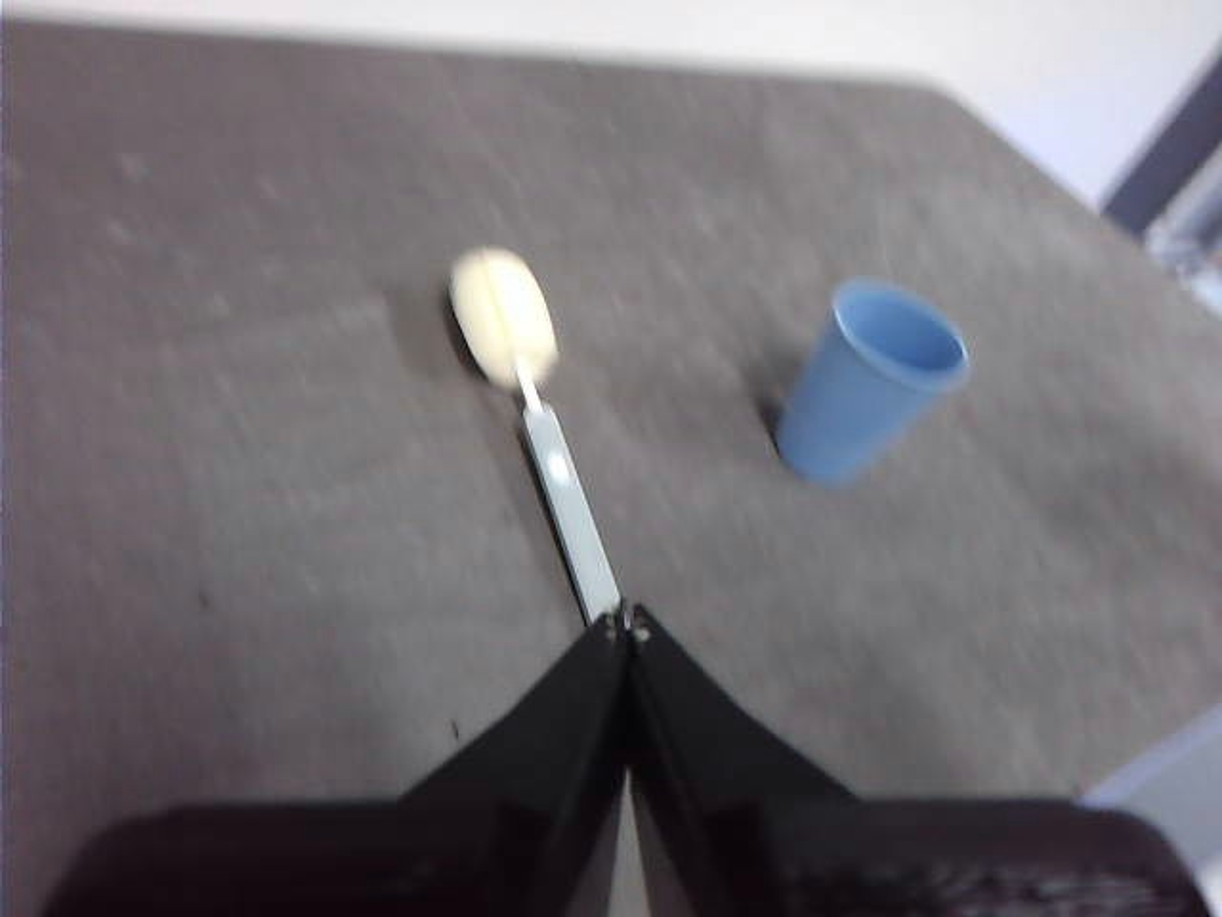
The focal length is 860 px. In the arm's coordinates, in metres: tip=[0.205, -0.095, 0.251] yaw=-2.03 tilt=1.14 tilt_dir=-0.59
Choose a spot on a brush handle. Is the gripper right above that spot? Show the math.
Brush handle: pixel (592, 574)
Where the gripper would land: below the picture
Offset right in the picture ≈ 0.048 m
Offset up in the picture ≈ 0.182 m
Picture right, in the arm's axes = (cos(yaw), sin(yaw)) = (cos(-2.03), sin(-2.03)) = (-0.443, -0.896)
Picture up, in the arm's axes = (-sin(yaw), cos(yaw)) = (0.896, -0.443)
Move = offset right * picture right + offset up * picture up = 0.048 * (-0.443, -0.896) + 0.182 * (0.896, -0.443) = (0.142, -0.124) m
New position = tip + move = (0.205, -0.095) + (0.142, -0.124) = (0.347, -0.219) m
Distance to move = sqrt(0.142^2 + (-0.124)^2) = 0.189 m
Lined up (within 0.02 m)? 0.189 >= 0.02, so no
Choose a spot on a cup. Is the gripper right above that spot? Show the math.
Cup: pixel (863, 400)
Where the gripper would land: below the picture
Offset right in the picture ≈ 0.182 m
Offset up in the picture ≈ 0.281 m
Picture right, in the arm's axes = (cos(yaw), sin(yaw)) = (cos(-2.03), sin(-2.03)) = (-0.443, -0.896)
Picture up, in the arm's axes = (-sin(yaw), cos(yaw)) = (0.896, -0.443)
Move = offset right * picture right + offset up * picture up = 0.182 * (-0.443, -0.896) + 0.281 * (0.896, -0.443) = (0.171, -0.288) m
New position = tip + move = (0.205, -0.095) + (0.171, -0.288) = (0.376, -0.383) m
Distance to move = sqrt(0.171^2 + (-0.288)^2) = 0.335 m
Lined up (within 0.02 m)? 0.335 >= 0.02, so no
